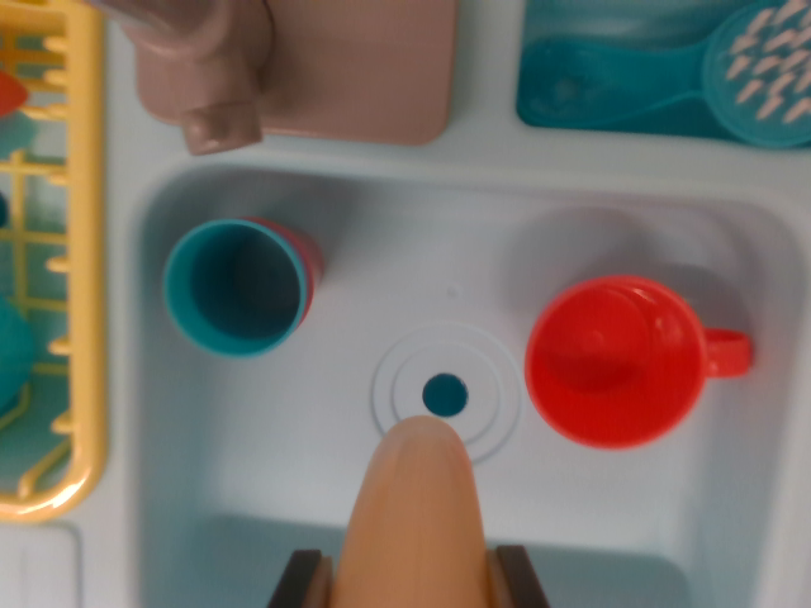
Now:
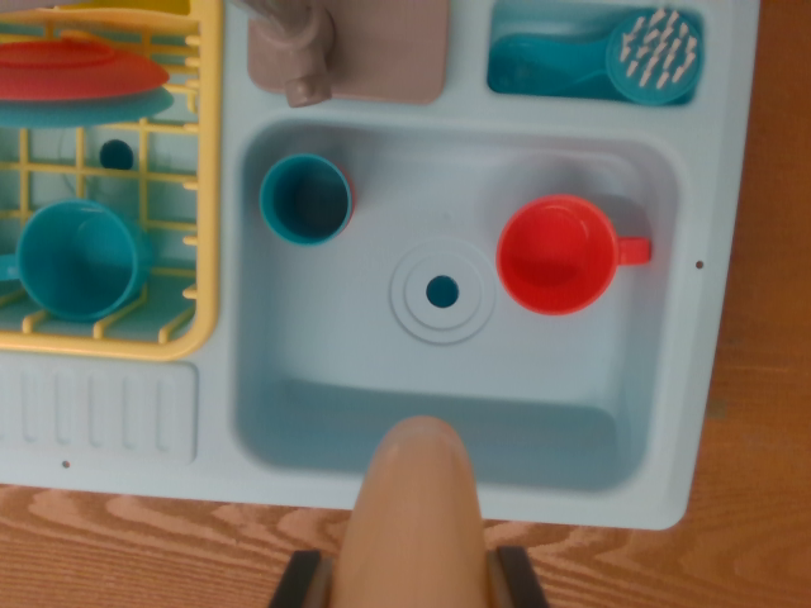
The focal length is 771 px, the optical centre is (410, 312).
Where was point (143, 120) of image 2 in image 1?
[17, 158]
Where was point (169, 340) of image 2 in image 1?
[34, 492]
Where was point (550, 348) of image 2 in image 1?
[598, 477]
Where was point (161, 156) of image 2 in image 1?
[46, 208]
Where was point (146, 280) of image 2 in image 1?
[21, 384]
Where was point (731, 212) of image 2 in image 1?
out of view
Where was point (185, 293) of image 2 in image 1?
[55, 425]
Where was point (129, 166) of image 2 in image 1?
[4, 223]
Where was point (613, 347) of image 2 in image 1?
[689, 479]
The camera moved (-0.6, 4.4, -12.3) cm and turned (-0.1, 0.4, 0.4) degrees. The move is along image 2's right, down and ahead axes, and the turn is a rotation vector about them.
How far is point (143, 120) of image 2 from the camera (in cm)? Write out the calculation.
Match in image 1: (17, 158)
Lens distortion: small
Corrected for the turn = (17, 158) rotated by (0.1, -0.4, -0.4) degrees = (9, 159)
Disparity in x = 9 - 143 = -134 px
Pixels from centre = 9 - 410 = -401 px
Depth = (focal length · move right - pixels from centre · move ahead) / disparity = (771 · (-0.6) - (-401) · (-12.3)) / (-134) = (-462.6 - 4932.3) / (-134) = -5394.9 / (-134) = 40.3 cm
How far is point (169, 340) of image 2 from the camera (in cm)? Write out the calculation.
Match in image 1: (34, 492)
Lens distortion: small
Corrected for the turn = (34, 492) rotated by (0.1, -0.4, -0.4) degrees = (29, 494)
Disparity in y = 494 - 340 = 154 px
Pixels from centre = 494 - 312 = 182 px
Depth = (focal length · move down - pixels from centre · move ahead) / disparity = (771 · 4.4 - 182 · (-12.3)) / 154 = (3392.4 - (-2238.6)) / 154 = 5631 / 154 = 36.6 cm
